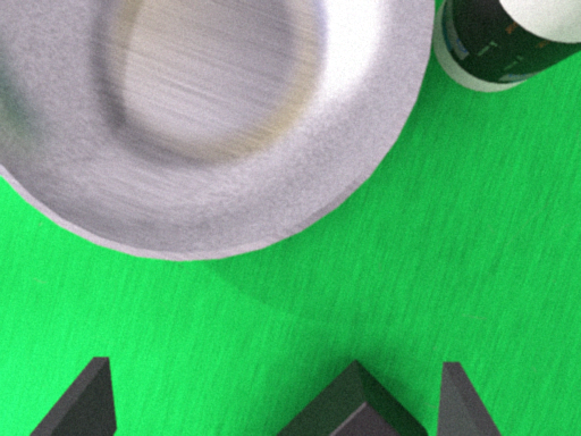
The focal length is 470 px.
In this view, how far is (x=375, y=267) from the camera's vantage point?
0.692 ft

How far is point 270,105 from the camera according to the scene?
206 mm

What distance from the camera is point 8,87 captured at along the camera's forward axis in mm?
190

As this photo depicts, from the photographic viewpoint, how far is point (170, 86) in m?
0.21

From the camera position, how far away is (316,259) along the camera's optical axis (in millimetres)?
212

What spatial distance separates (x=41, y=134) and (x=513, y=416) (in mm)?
238

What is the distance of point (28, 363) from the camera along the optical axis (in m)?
0.22

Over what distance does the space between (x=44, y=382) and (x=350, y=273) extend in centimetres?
15.3

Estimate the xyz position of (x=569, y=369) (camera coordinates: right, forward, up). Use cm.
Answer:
(12.4, 20.9, -6.7)

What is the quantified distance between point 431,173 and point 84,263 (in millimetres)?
164

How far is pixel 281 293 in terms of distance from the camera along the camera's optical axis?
0.21m

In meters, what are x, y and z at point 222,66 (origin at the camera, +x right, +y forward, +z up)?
(-0.030, 0.206, 0.066)

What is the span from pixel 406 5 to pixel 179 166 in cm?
11.2

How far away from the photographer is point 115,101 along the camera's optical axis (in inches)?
8.23

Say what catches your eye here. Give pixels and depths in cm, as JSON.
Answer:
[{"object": "bowl", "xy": [202, 114], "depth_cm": 20.7}]

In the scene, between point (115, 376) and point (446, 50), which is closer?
point (446, 50)

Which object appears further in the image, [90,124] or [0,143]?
[90,124]
